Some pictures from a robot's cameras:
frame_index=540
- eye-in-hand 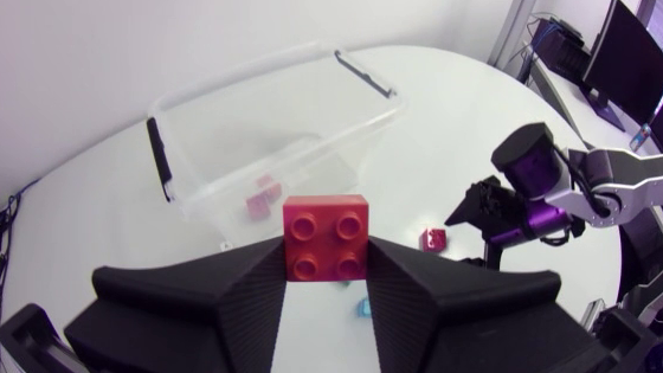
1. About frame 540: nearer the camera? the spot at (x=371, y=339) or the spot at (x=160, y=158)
spot at (x=160, y=158)
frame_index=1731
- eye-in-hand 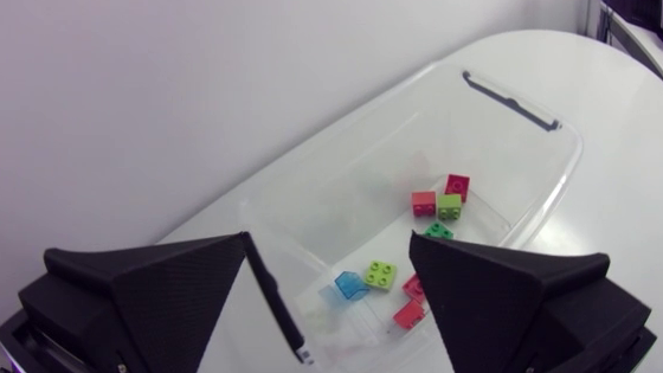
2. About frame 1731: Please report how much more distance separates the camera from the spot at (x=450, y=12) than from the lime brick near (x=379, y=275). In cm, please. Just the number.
16.8
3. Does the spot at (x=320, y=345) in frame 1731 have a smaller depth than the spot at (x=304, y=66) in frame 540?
yes
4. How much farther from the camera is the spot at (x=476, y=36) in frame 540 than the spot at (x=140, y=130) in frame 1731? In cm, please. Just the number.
58.7
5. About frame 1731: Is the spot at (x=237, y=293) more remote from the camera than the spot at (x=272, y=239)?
yes
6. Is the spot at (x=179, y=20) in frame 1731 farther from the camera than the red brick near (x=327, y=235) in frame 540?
yes
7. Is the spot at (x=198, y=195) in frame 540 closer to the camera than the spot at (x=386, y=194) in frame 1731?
yes
